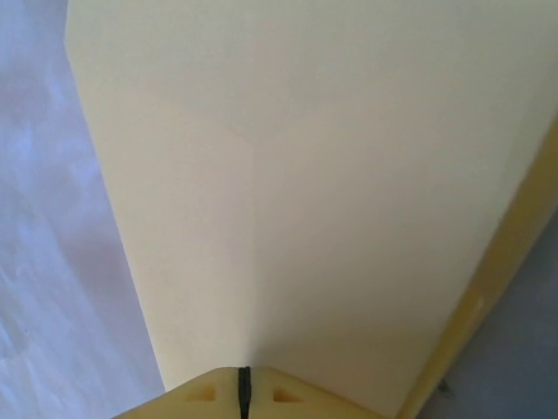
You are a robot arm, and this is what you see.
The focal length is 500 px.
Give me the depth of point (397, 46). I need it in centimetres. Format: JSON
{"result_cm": 6.7}
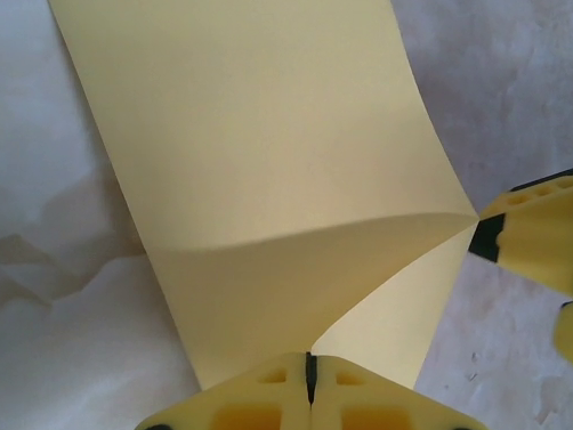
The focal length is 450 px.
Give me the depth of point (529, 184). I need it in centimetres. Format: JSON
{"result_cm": 21.2}
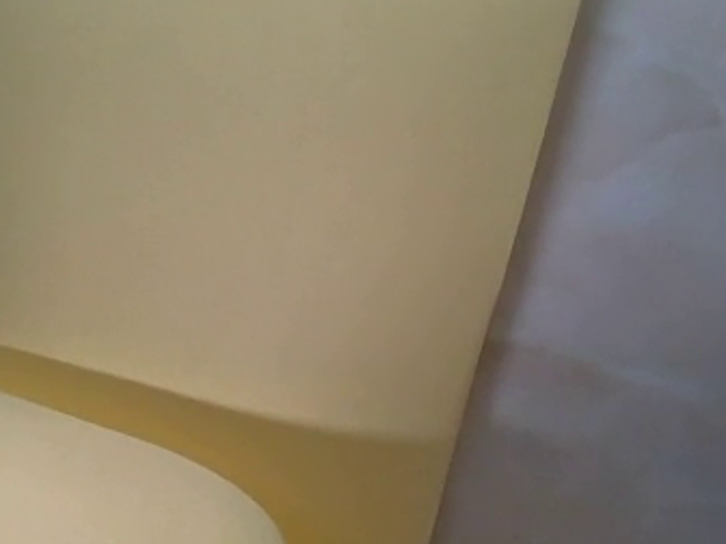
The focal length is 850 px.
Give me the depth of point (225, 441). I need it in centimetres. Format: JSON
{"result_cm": 11.5}
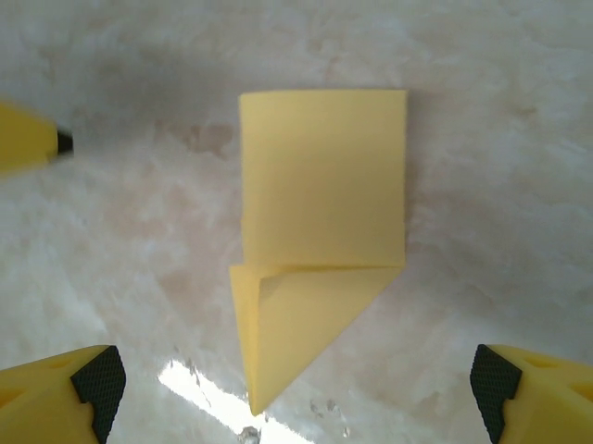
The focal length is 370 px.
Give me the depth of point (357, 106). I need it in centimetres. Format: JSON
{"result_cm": 21.0}
